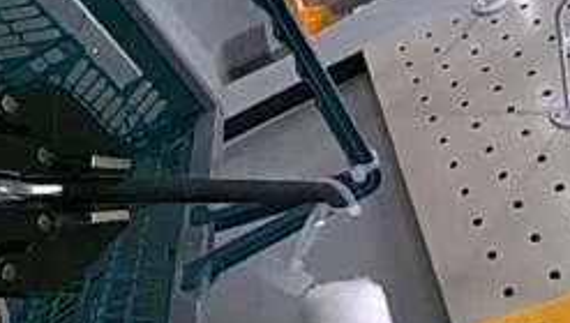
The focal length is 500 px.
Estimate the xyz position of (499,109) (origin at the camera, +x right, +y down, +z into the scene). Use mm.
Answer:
(171, -41, 385)

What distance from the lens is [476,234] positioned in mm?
327

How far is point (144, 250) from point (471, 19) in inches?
14.34

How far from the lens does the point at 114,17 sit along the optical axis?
1.158 ft

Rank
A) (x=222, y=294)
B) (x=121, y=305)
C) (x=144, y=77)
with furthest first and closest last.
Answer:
(x=222, y=294) → (x=144, y=77) → (x=121, y=305)

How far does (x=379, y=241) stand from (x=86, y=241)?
1.025 feet

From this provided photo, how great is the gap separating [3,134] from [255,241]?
18.2cm

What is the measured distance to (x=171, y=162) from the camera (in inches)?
14.85

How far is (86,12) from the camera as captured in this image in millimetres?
353

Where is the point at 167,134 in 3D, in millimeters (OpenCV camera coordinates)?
(-92, -20, 408)

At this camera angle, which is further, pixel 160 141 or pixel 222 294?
pixel 222 294

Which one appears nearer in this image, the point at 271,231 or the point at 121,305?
the point at 271,231

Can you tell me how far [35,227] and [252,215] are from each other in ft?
0.618

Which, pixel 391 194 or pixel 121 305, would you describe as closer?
pixel 121 305

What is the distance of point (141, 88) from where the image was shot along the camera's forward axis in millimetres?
389

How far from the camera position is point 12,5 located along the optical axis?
340 millimetres

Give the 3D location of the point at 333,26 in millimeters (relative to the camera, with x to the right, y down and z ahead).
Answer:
(60, -163, 611)

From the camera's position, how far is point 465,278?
1.022 feet

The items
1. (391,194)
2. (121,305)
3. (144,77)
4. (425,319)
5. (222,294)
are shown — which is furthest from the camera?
(222,294)

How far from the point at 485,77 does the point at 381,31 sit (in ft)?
0.569

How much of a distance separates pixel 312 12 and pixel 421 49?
0.367 ft

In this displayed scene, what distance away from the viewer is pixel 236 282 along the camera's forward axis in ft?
1.540

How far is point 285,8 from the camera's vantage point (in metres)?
0.204
